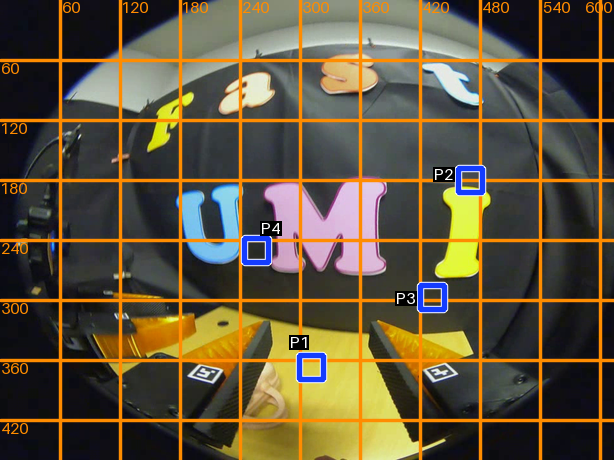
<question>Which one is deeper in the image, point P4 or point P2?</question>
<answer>point P4</answer>
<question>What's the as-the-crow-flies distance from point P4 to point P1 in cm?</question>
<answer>47.3 centimeters</answer>
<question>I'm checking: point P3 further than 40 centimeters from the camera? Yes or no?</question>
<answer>yes</answer>
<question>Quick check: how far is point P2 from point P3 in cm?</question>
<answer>43.5 centimeters</answer>
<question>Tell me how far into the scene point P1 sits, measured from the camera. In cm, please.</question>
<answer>50.5 centimeters</answer>
